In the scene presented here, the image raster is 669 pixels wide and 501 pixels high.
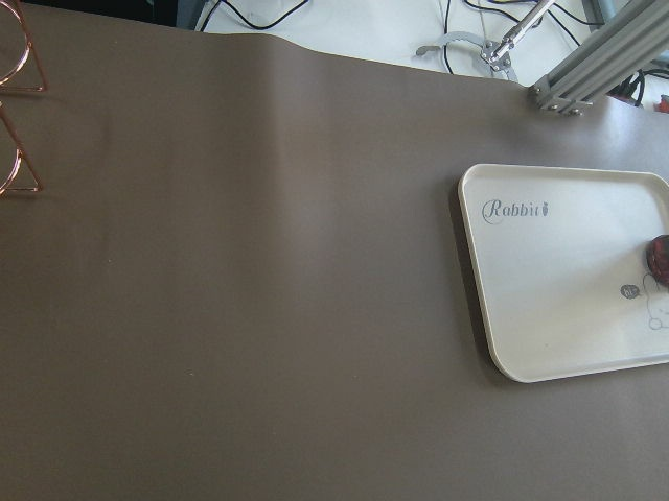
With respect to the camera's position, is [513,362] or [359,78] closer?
[513,362]

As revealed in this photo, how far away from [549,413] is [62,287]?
0.432 m

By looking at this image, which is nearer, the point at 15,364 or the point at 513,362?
the point at 15,364

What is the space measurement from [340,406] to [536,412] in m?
0.194

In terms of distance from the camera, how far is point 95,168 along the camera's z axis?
1.276ft

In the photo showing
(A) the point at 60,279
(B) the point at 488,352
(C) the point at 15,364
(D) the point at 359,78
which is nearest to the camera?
(C) the point at 15,364

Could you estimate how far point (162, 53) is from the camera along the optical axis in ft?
1.434

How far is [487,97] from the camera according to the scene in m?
0.551

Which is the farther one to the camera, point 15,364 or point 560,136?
point 560,136

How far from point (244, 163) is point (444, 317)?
0.756 feet

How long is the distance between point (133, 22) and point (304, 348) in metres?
0.329

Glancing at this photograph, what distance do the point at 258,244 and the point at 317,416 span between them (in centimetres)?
14.9

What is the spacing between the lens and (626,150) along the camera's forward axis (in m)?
0.601

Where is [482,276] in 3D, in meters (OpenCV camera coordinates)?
(0.144, 0.022, 0.475)

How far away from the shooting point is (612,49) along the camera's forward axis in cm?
48.0

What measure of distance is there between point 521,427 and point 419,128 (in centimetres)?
30.6

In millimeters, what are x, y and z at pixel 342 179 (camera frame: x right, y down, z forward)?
(7, -70, 459)

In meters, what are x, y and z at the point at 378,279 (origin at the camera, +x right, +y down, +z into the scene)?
(0.040, 0.023, 0.440)

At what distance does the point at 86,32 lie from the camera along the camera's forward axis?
16.52 inches

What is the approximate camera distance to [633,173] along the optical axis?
0.580 meters

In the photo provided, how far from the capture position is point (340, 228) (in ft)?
1.454

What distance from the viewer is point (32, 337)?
340 mm

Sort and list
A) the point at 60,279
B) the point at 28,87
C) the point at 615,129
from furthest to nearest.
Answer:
the point at 615,129 → the point at 28,87 → the point at 60,279
